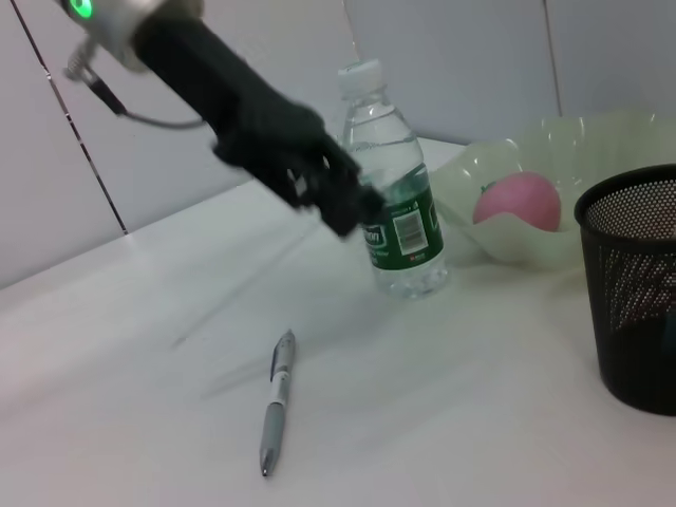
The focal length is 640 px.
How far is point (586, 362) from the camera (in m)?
0.381
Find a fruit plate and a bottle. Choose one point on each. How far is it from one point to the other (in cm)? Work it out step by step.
Fruit plate: pixel (576, 152), depth: about 57.8 cm
Bottle: pixel (405, 242), depth: about 46.4 cm
Offset across the image: about 18.3 cm
Depth offset = 57.8 - 46.4 = 11.4 cm
Distance = sqrt(offset across the image^2 + depth offset^2) = sqrt(18.3^2 + 11.4^2) = 21.6 cm
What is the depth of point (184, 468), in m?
0.400
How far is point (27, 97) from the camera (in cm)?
77.0
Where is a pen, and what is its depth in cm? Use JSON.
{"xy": [285, 351], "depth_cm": 47.0}
